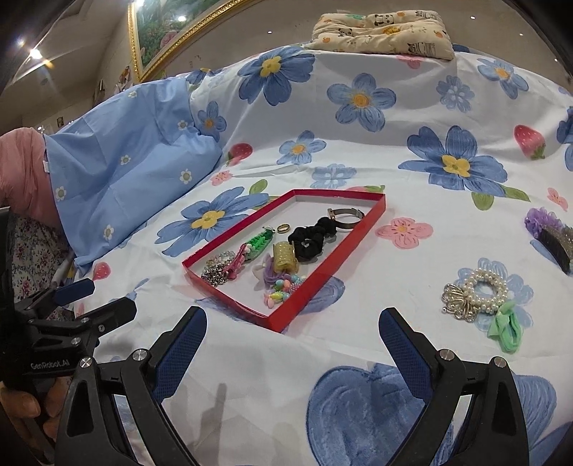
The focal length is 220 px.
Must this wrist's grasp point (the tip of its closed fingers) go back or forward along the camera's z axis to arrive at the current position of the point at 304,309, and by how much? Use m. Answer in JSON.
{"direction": "forward", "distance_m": 0.087}

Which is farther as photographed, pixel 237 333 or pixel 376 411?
pixel 237 333

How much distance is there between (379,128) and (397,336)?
1.805 ft

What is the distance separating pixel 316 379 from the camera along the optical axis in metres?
0.130

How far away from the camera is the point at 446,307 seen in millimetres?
167

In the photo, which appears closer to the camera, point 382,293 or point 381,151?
point 382,293

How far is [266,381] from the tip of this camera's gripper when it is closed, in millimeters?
65

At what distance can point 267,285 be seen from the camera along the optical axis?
26.4 cm

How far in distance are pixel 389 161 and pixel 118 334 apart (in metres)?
0.599

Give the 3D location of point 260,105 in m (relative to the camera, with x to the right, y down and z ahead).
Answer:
(-0.095, -0.439, 0.586)

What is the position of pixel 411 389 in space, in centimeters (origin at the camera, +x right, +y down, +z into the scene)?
(5.0, 6.0, 6.8)

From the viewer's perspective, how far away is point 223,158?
748mm

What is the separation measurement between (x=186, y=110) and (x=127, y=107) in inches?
10.68

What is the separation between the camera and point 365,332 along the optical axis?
17.4cm

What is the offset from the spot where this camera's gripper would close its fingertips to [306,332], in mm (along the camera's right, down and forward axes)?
(13, 42, 62)

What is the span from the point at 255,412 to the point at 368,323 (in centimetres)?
12.1

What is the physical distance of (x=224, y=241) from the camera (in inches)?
14.64

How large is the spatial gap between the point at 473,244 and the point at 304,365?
25.8 cm

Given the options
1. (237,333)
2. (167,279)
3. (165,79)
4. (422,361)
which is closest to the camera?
(422,361)

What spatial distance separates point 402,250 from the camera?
10.04 inches

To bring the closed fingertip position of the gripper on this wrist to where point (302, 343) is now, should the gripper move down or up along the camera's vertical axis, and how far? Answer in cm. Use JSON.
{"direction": "down", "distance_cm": 3.7}

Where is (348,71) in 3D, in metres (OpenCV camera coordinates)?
(0.153, -0.464, 0.439)

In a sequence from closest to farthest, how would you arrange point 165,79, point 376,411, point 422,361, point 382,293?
point 422,361, point 376,411, point 382,293, point 165,79

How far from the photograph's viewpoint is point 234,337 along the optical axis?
0.557ft

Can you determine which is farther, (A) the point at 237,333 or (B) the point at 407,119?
(B) the point at 407,119

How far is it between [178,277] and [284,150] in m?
0.471

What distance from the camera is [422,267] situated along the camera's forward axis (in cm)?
22.1
